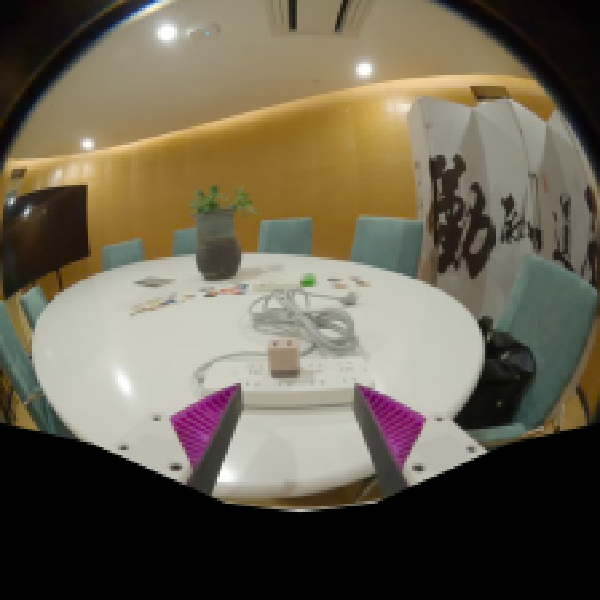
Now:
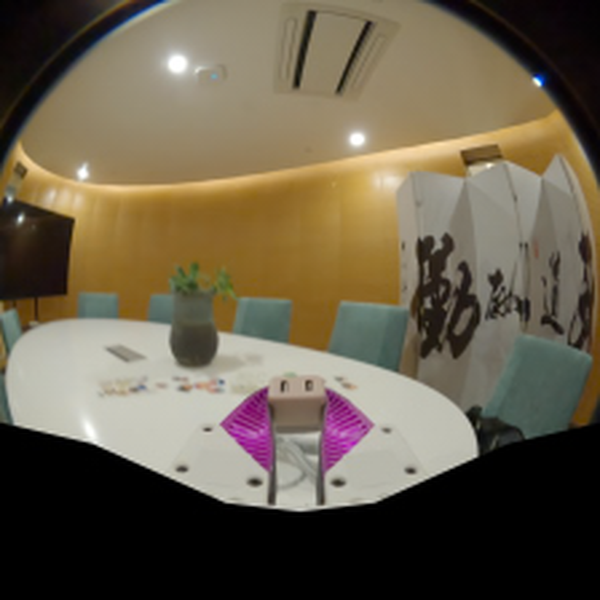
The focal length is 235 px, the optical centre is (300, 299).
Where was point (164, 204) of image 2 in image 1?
[177, 149]
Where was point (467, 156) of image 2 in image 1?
[478, 92]
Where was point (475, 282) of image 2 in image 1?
[488, 205]
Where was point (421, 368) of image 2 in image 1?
[439, 282]
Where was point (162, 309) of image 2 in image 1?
[186, 242]
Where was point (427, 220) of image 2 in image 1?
[437, 141]
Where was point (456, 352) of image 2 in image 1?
[473, 271]
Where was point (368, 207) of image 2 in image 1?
[383, 130]
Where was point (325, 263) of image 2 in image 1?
[344, 184]
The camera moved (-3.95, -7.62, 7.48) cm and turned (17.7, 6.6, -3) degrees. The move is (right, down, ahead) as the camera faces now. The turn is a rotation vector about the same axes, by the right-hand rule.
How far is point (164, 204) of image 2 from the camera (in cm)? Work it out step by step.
In image 1: (177, 149)
Lens distortion: too large to triangulate
Depth by eye ≈ 296.4 cm
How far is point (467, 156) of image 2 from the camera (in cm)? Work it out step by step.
In image 1: (478, 92)
Lens distortion: too large to triangulate
Depth by eye ≈ 166.9 cm
